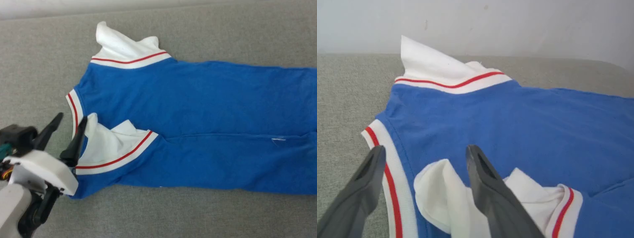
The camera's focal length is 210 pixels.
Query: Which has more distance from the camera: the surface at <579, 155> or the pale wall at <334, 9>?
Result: pale wall at <334, 9>
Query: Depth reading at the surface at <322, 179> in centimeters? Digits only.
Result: 13.6
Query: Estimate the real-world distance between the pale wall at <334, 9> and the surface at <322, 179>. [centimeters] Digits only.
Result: 32.8
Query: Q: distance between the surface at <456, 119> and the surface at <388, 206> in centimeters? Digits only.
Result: 11.0
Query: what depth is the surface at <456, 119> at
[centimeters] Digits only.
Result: 22.0
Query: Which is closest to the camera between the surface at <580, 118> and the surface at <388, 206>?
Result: surface at <388, 206>
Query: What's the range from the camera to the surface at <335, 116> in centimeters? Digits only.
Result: 17.9
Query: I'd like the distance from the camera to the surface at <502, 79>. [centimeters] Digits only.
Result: 28.1
